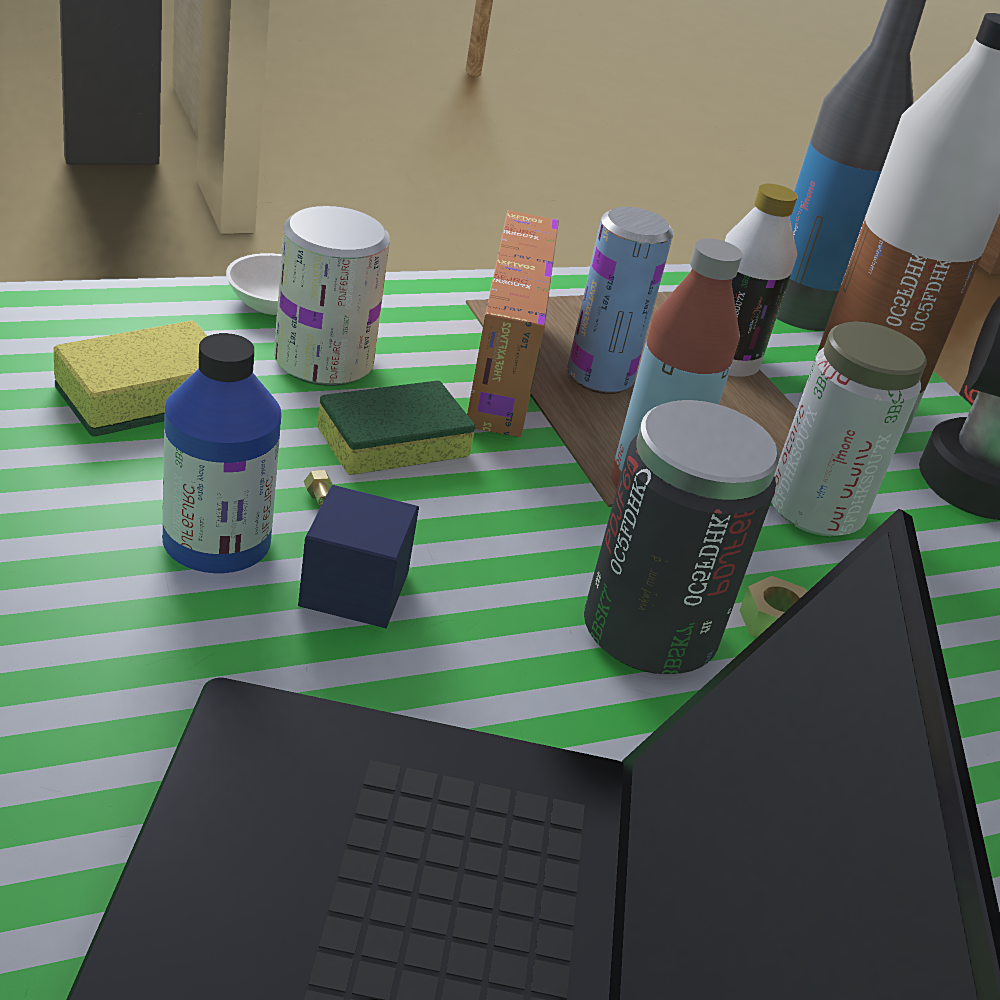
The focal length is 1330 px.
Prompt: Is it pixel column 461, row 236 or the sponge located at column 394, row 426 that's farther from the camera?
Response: pixel column 461, row 236

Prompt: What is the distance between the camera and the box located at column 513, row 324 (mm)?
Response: 895 mm

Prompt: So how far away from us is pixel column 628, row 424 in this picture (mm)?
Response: 894 mm

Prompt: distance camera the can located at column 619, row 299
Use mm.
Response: 963 mm

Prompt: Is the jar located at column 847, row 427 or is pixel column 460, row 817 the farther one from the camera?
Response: the jar located at column 847, row 427

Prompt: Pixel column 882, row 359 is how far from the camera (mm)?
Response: 843 mm

